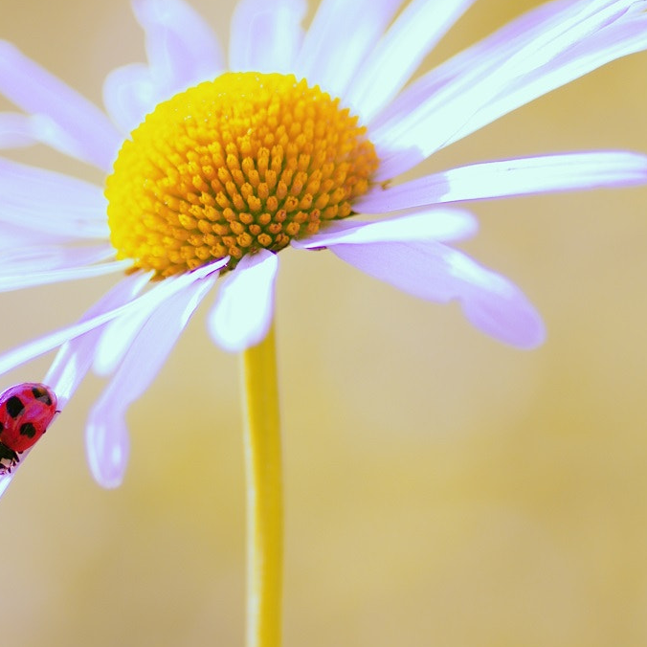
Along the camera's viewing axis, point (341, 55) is 0.12 m out.
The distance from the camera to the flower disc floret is 0.10 m.
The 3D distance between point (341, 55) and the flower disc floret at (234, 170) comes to 0.02 m.
